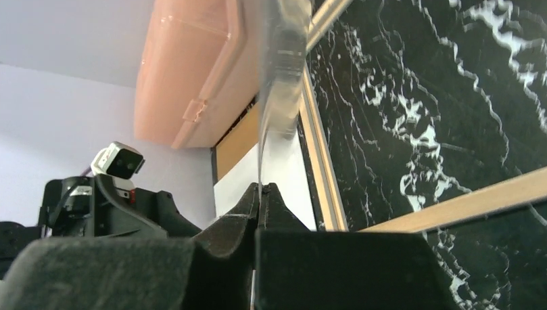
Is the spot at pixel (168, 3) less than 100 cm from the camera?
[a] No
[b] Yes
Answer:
b
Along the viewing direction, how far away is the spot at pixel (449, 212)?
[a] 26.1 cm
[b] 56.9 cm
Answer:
a
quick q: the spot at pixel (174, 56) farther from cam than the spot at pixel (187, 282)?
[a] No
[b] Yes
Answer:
b
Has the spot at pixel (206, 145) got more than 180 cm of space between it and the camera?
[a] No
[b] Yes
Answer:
a
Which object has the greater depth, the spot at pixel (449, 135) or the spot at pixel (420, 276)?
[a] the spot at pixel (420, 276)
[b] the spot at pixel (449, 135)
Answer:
b
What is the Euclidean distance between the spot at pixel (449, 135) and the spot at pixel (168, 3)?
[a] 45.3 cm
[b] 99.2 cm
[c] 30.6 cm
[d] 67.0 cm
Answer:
a
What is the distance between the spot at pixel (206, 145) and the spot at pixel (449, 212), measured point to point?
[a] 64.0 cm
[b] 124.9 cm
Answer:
a
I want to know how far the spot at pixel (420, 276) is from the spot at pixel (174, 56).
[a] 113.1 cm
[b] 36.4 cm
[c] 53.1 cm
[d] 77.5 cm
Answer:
c
